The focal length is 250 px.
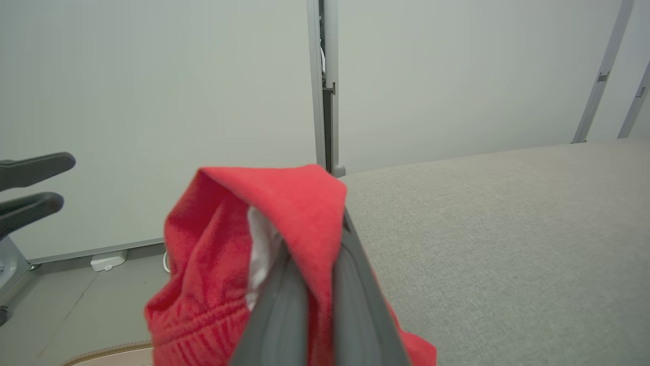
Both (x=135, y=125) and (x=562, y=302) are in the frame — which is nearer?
(x=562, y=302)

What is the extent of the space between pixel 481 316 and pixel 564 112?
1151 mm

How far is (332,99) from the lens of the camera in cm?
73.0

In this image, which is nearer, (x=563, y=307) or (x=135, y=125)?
(x=563, y=307)

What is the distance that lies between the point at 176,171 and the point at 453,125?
0.907 metres

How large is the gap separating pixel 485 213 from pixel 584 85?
104.2 centimetres

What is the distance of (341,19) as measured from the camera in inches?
25.06

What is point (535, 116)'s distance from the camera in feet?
2.994

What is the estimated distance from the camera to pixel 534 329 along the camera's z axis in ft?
0.678

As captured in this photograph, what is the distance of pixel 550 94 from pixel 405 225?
987 millimetres

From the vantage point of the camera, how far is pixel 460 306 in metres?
0.236

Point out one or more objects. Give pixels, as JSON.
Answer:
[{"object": "cloth", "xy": [239, 274]}]

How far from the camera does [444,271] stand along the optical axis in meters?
0.273

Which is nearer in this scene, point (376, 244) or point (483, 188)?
point (376, 244)

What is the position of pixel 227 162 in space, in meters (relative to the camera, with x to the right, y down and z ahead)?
(-0.275, -0.057, 0.723)

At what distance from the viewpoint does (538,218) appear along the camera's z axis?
0.325 meters

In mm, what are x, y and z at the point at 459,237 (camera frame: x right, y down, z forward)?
(175, 70, 312)

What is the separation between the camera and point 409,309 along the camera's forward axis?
9.71 inches
